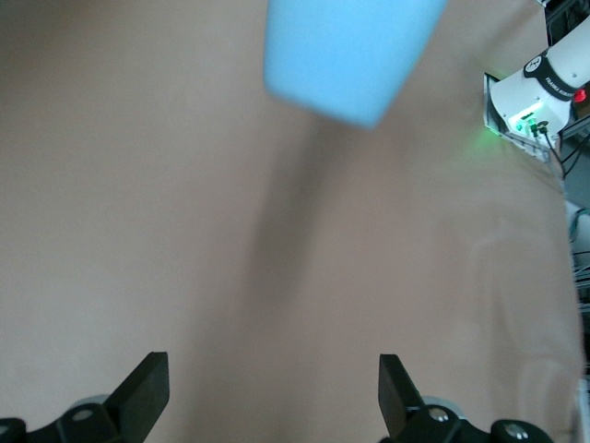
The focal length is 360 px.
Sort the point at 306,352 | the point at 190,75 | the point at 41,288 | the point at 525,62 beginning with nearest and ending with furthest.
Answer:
the point at 41,288 < the point at 306,352 < the point at 190,75 < the point at 525,62

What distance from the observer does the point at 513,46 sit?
1.034m

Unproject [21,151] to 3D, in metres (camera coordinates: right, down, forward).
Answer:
(-0.338, -0.090, 0.433)

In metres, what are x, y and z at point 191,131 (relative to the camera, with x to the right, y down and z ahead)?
(-0.159, -0.140, 0.533)

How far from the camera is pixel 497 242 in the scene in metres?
0.717

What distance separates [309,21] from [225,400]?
40.7cm

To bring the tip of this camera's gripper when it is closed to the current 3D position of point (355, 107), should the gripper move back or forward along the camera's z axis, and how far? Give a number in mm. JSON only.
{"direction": "forward", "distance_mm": 104}

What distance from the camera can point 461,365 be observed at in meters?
0.579

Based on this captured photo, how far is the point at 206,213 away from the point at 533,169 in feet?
2.597

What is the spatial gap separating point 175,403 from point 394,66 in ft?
1.341

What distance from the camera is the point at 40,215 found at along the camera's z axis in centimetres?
41.8

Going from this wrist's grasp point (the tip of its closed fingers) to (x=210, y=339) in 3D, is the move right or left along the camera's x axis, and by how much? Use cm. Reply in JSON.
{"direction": "left", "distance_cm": 9.9}

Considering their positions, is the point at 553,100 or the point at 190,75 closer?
the point at 190,75

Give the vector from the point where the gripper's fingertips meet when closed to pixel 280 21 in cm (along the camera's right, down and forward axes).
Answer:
(-0.1, -19.6, 6.8)

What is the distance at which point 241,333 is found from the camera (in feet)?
1.516

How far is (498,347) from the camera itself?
623 millimetres

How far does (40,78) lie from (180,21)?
0.241 m

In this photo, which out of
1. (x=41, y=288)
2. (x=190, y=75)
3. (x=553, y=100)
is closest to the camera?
(x=41, y=288)

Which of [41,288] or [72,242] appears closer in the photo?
[41,288]

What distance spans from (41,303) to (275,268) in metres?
0.279

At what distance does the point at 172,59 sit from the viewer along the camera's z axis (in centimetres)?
56.4

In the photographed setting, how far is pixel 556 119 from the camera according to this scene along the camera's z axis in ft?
2.694

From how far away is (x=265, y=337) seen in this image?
47.3cm

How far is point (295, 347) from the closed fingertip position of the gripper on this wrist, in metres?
0.336

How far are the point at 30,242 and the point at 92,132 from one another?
163mm

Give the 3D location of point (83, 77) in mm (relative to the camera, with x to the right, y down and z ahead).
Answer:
(-300, -206, 495)
